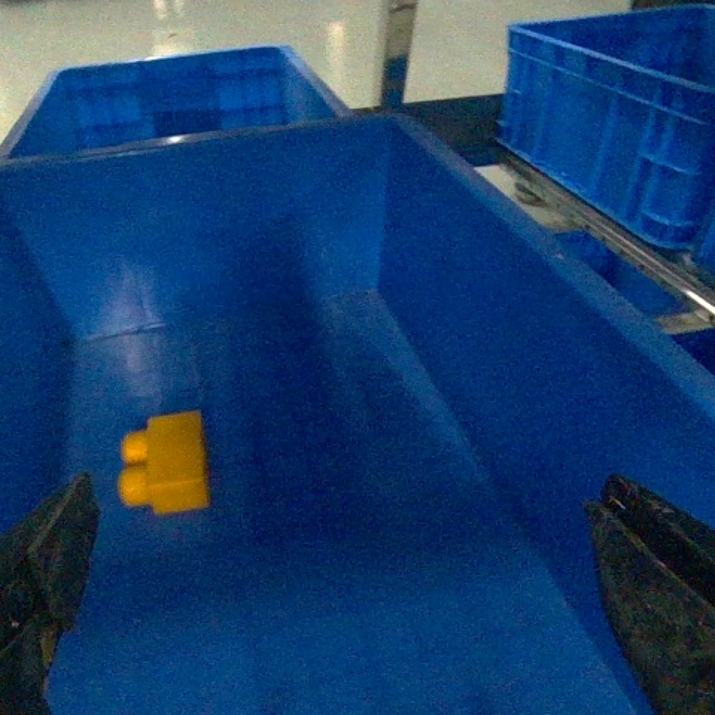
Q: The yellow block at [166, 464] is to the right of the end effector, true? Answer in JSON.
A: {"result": false}
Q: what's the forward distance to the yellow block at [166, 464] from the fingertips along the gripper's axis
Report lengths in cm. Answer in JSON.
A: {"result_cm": 24.1}
